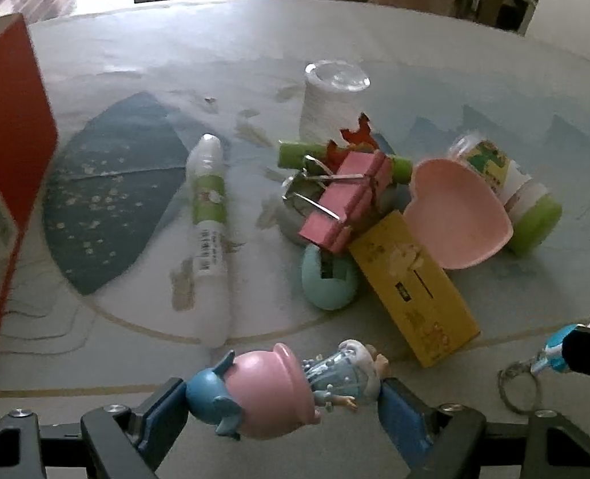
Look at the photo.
further back: the surface at (570, 316) or the surface at (295, 465): the surface at (570, 316)
depth excess of the surface at (392, 71) over the surface at (7, 37): 0.199 m
Euclidean the surface at (50, 395)–the surface at (295, 465): 0.119 m
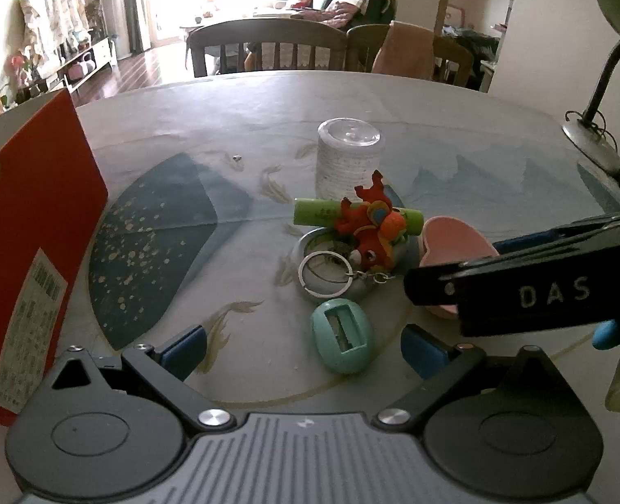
further back: the surface at (430, 331) or the surface at (448, 211): the surface at (448, 211)
depth excess of the surface at (77, 57) over the surface at (170, 347): 1.925 m
Euclidean the surface at (262, 400)–the surface at (448, 211): 0.199 m
